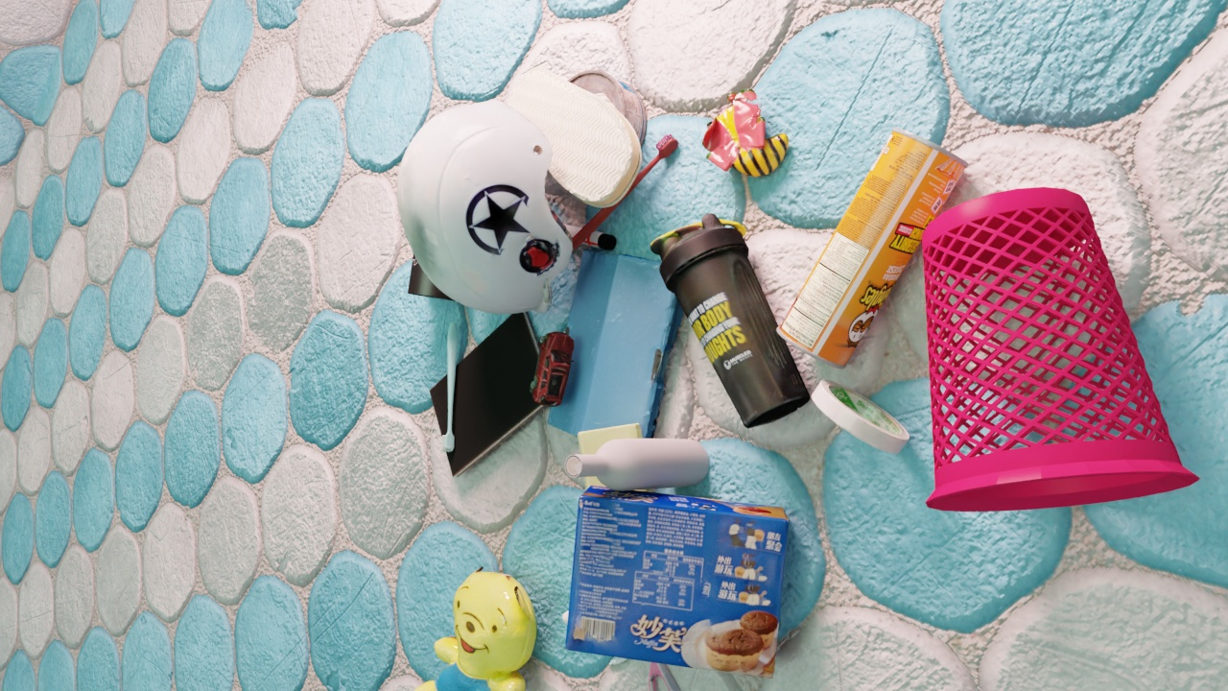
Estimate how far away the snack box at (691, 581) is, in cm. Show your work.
Edges: (571, 571), (781, 594)
Actual size ≈ 20.9 cm
Size in the image = √((781 - 571)² + (594 - 571)²) = 211 px
Focal length ≈ 880 px
Depth = focal length × actual size / size in the image = 880 × 20.9 / 211 = 87.2 cm
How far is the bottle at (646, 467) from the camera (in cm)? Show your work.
Edges: (565, 467), (709, 461)
Actual size ≈ 14.7 cm
Size in the image = √((709 - 565)² + (467 - 461)²) = 144 px
Depth = focal length × actual size / size in the image = 880 × 14.7 / 144 = 89.8 cm
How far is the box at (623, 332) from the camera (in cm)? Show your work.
Edges: (615, 254), (573, 436)
Actual size ≈ 21.9 cm
Size in the image = √((615 - 573)² + (436 - 254)²) = 187 px
Depth = focal length × actual size / size in the image = 880 × 21.9 / 187 = 103.1 cm
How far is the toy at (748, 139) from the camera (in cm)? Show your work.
Edges: (728, 97), (778, 165)
Actual size ≈ 9.1 cm
Size in the image = √((778 - 728)² + (165 - 97)²) = 84 px
Depth = focal length × actual size / size in the image = 880 × 9.1 / 84 = 95.3 cm
